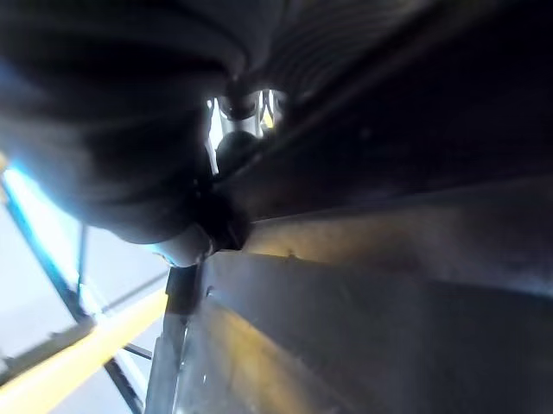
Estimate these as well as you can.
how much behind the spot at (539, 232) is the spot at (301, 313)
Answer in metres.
0.086
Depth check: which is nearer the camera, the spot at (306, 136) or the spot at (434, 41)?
spot at (434, 41)
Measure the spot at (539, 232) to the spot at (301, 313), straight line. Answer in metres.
0.101
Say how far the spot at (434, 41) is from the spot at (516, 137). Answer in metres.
0.022
